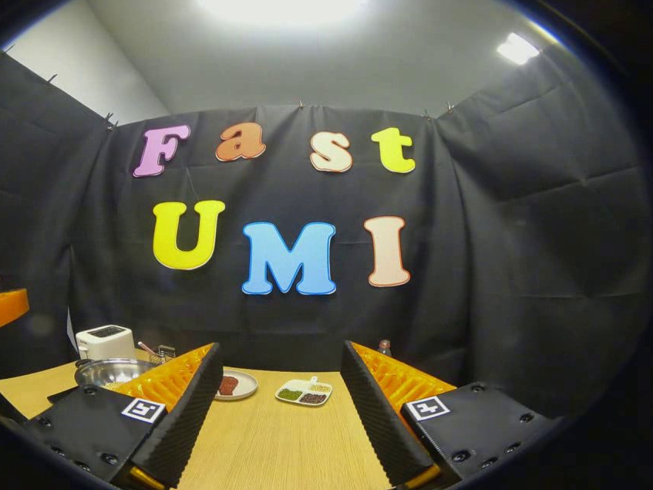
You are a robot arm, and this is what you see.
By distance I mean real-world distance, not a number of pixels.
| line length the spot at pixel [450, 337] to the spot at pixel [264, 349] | 78.9 cm |
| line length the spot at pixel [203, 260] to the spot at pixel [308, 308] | 47.5 cm |
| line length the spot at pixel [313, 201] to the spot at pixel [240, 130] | 58.9 cm |
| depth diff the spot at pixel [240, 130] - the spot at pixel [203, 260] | 17.5 cm |
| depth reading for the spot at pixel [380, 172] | 108.3 cm |
